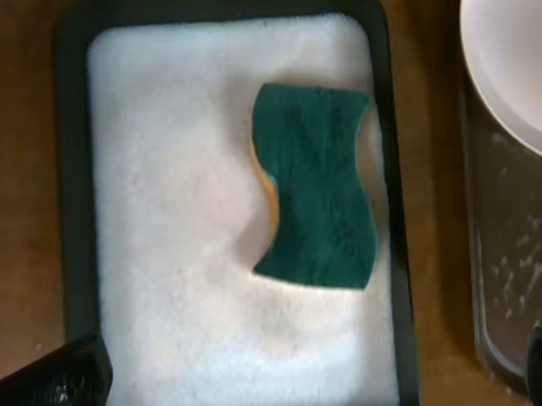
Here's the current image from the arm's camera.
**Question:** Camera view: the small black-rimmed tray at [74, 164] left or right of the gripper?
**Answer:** Left

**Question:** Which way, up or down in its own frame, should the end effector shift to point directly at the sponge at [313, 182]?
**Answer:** Down

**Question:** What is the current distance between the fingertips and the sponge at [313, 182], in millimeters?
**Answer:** 154 mm

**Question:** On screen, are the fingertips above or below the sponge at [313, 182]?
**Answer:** Below

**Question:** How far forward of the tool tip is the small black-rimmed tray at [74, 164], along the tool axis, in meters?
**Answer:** 0.17 m

